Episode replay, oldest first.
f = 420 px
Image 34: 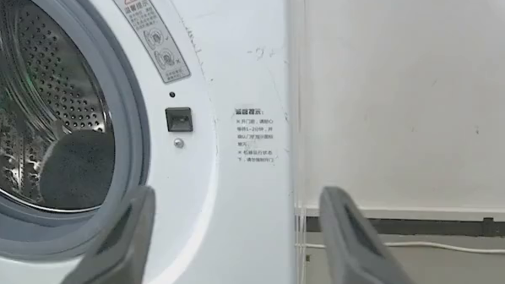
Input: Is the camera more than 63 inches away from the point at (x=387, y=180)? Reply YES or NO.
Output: NO
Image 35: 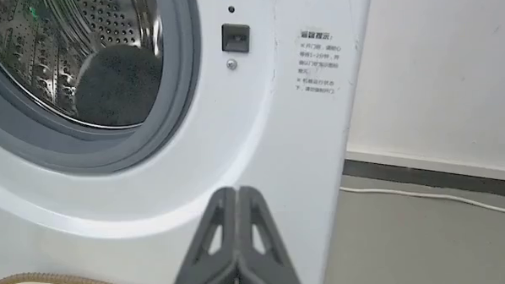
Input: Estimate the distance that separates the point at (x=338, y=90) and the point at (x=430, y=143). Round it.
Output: around 26 inches
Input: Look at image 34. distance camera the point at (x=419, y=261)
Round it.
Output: around 34 inches
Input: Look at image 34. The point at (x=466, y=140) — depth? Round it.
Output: around 34 inches
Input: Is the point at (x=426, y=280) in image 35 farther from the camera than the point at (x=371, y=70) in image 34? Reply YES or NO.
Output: NO
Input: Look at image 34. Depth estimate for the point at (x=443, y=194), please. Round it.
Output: around 36 inches
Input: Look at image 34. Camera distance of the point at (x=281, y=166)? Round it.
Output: around 13 inches
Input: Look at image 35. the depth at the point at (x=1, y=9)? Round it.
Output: around 20 inches
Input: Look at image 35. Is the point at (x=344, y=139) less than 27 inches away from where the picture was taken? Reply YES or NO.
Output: YES
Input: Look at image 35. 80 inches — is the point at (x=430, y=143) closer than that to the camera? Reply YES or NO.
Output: YES
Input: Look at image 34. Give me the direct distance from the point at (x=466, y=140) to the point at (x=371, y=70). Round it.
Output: around 10 inches
